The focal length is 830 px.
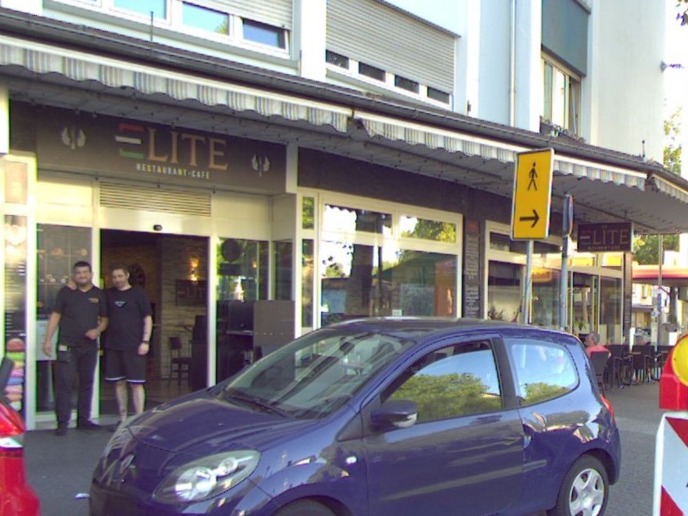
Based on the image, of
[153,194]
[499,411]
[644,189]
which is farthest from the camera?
[644,189]

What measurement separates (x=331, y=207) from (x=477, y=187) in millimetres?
3146

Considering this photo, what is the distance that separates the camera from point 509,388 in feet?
17.2

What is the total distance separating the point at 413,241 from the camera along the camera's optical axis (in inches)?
499

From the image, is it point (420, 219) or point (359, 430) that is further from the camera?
point (420, 219)

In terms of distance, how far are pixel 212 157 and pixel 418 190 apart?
3.53m

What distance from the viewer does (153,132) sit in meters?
10.1

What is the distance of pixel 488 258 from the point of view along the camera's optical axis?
49.0 ft

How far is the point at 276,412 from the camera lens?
458 centimetres

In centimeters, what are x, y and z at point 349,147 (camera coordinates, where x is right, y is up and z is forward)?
(11, 144, 1154)

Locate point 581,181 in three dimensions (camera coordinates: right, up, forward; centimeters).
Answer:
(405, 126, 1381)

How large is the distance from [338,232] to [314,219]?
51 cm

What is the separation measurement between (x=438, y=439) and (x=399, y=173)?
8.08 meters

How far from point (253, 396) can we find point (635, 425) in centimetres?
714

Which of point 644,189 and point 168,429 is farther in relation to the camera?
point 644,189

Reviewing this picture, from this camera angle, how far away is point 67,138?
9600 mm

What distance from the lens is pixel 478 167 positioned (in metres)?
12.6

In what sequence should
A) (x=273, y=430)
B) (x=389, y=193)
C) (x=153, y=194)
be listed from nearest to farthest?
(x=273, y=430)
(x=153, y=194)
(x=389, y=193)

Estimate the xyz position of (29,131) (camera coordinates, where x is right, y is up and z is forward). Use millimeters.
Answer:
(-3251, 1258, 9401)

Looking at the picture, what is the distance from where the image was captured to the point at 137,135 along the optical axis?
10.0 m

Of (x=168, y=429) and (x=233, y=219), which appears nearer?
(x=168, y=429)

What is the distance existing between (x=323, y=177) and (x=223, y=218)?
1430 millimetres

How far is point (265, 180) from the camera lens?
10.9 metres
